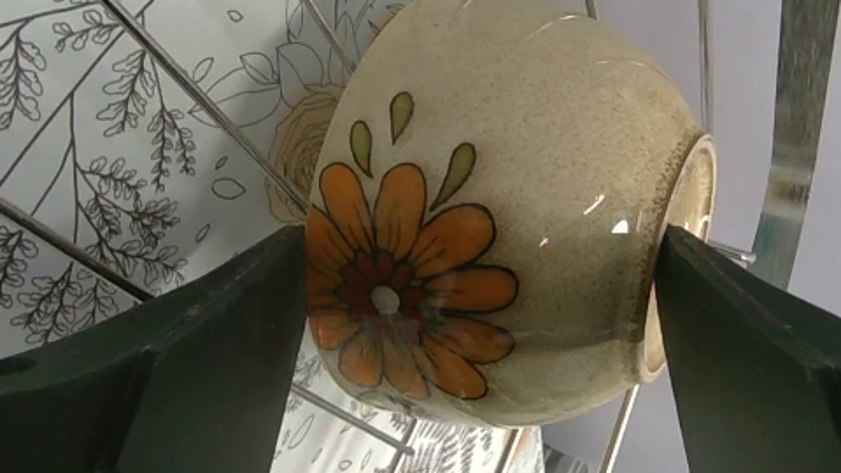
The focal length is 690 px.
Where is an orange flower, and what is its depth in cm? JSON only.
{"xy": [400, 289], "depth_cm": 12.8}
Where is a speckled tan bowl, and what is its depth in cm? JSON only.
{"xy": [512, 155], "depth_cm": 12.4}
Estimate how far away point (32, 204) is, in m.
0.12
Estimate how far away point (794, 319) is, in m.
0.09
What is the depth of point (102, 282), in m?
0.13
